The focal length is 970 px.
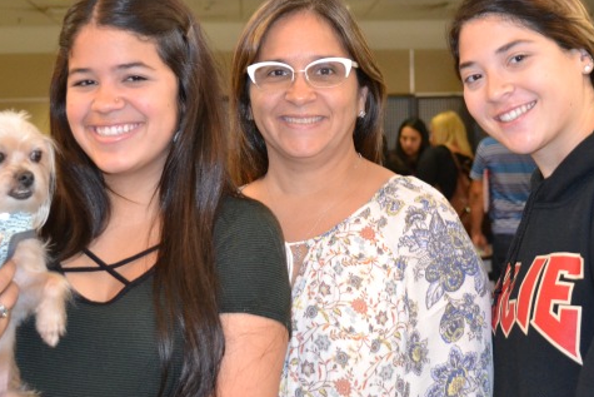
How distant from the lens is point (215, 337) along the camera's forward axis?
1.62 m

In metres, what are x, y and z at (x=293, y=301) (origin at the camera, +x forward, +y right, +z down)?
(2.03, -0.01, 0.21)

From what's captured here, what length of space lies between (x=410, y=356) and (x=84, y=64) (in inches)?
33.8

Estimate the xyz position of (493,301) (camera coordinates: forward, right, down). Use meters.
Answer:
(2.05, 0.42, 0.22)

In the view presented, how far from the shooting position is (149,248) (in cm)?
178

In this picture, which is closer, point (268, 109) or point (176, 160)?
point (176, 160)

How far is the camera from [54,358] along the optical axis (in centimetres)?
175

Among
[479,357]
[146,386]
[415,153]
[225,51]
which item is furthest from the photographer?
[225,51]

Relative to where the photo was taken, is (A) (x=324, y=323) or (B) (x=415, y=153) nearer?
(A) (x=324, y=323)

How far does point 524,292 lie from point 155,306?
0.65 metres

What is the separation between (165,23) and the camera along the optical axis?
69.3 inches

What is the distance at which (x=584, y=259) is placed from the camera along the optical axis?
61.5 inches

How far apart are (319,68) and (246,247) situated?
2.06 ft

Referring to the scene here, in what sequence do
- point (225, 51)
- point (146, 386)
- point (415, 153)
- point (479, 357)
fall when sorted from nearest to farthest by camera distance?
point (146, 386)
point (479, 357)
point (415, 153)
point (225, 51)

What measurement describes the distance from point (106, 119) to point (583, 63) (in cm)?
87

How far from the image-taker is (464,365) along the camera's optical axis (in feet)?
6.37

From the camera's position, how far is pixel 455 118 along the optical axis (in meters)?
9.06

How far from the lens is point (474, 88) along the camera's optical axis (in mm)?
1841

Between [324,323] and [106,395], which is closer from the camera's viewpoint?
[106,395]

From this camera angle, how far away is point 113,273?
1.77 m

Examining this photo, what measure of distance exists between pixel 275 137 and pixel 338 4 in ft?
1.10

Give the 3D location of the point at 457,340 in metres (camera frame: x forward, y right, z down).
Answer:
(1.94, 0.32, 0.28)
